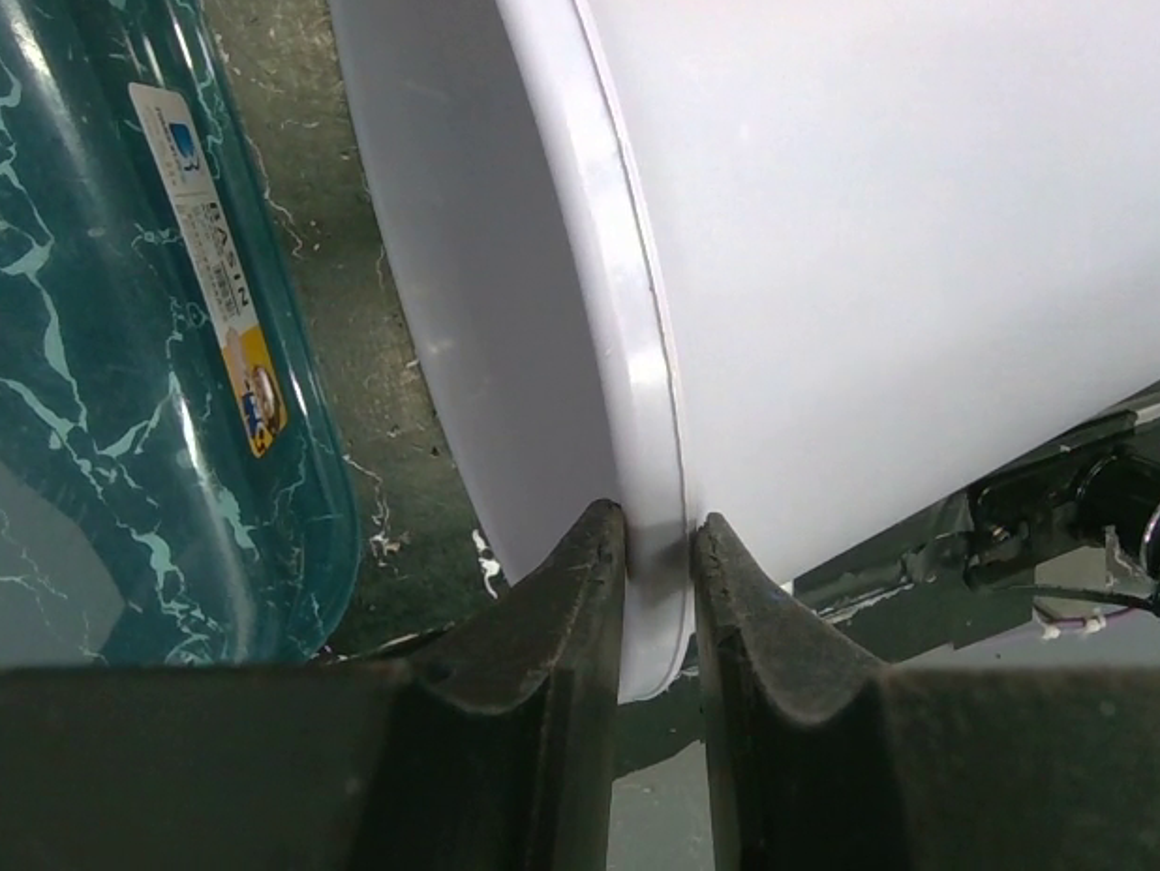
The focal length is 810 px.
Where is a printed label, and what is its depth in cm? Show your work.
Position in the image: (162, 106)
Opposite edges: (155, 88), (274, 438)
Size in the image = sqrt((274 - 155)^2 + (438 - 88)^2) = 370 px
Physical size: about 12.4 cm
Distance from the camera = focal length * physical size / size in the image = 810 * 12.4 / 370 = 27.1 cm
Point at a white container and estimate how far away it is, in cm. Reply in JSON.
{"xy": [821, 218], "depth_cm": 14.4}
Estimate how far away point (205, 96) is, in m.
0.295
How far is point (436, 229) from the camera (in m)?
0.260
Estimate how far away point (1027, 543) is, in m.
0.511
